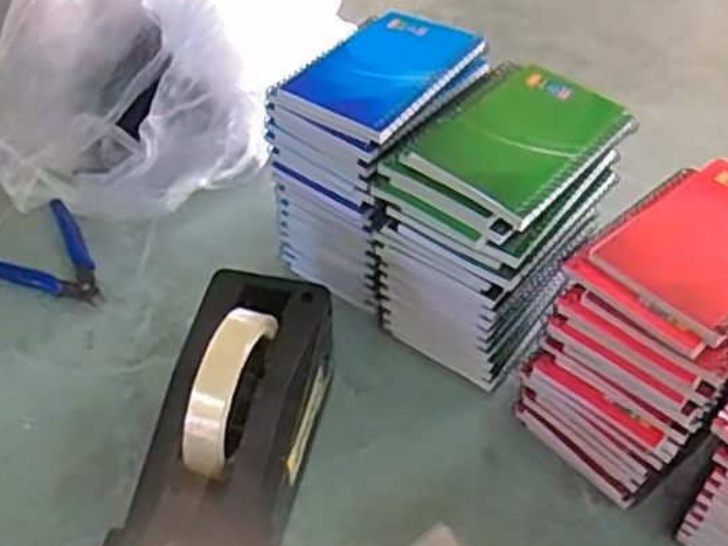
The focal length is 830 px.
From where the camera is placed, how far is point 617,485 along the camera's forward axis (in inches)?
19.92

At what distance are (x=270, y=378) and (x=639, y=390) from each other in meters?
0.202

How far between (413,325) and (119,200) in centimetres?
26.3

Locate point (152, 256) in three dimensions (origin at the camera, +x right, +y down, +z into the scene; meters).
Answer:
(-0.167, -0.013, 0.661)

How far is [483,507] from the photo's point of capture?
514 mm

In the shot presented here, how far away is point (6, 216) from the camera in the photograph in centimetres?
70.0

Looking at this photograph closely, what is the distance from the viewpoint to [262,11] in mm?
726

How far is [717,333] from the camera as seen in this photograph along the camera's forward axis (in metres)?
0.415

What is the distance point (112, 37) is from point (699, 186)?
1.638ft

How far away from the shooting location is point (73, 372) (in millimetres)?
582

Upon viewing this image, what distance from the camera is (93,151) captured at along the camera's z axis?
71.5cm

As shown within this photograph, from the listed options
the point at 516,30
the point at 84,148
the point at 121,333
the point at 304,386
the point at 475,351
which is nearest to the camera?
the point at 304,386

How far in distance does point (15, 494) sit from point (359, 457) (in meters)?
0.214

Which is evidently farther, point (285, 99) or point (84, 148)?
point (84, 148)

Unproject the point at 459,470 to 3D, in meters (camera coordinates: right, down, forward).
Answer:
(0.061, 0.127, 0.535)

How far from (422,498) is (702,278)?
215mm

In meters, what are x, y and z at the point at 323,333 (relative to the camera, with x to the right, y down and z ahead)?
(-0.025, 0.037, 0.516)

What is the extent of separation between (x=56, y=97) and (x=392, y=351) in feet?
1.197

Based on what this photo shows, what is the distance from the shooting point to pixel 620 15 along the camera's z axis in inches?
39.56

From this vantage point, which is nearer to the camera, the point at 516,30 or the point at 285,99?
the point at 285,99

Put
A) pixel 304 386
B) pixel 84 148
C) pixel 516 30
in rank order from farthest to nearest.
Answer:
pixel 516 30, pixel 84 148, pixel 304 386

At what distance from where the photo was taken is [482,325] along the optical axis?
53.0 cm

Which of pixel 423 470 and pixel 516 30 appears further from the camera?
pixel 516 30
